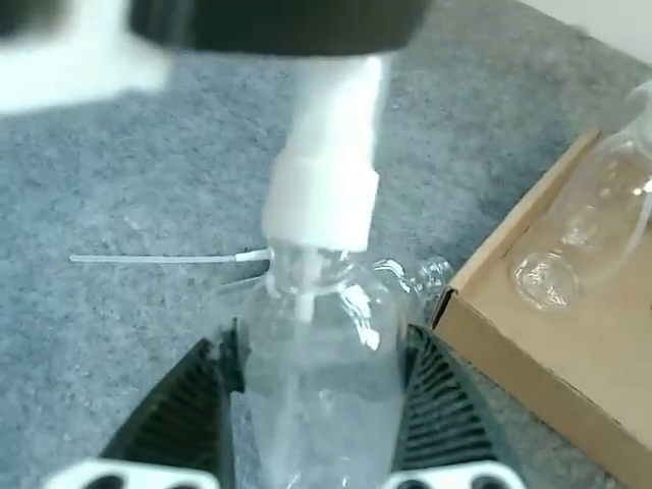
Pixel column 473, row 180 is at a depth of 288 mm.
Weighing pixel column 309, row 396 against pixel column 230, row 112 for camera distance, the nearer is pixel column 309, row 396.
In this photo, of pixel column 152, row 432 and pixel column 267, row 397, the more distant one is pixel column 267, row 397.
